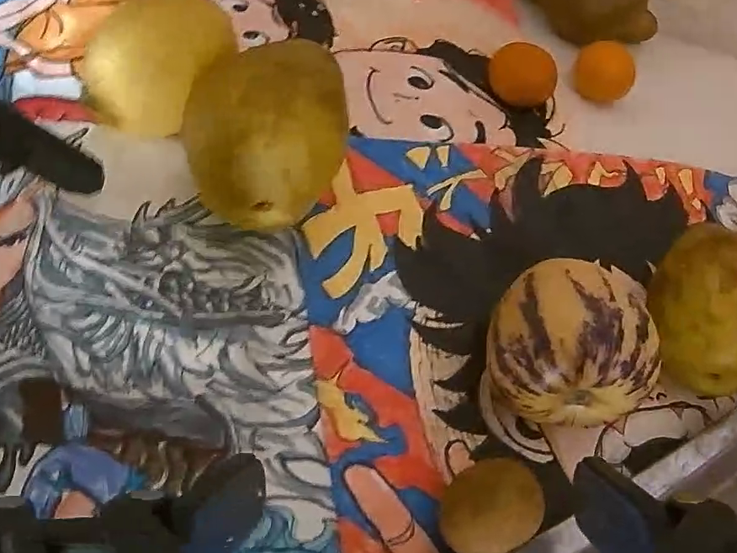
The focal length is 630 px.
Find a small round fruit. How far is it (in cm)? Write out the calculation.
Pixel: (492, 506)
Edge pixels: (443, 539), (538, 478)
Size in the image = √((538 − 443)² + (539 − 478)²) = 113 px
Actual size ≈ 3.0 cm
Depth = focal length × actual size / size in the image = 630 × 3.0 / 113 = 16.7 cm
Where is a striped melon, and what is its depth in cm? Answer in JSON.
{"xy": [570, 352], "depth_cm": 16.3}
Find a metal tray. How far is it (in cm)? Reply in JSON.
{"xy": [731, 461], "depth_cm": 20.0}
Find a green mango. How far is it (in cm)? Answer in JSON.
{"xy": [715, 310], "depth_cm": 18.8}
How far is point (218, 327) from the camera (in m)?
0.181
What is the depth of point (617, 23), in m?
0.311
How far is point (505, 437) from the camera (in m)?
0.191
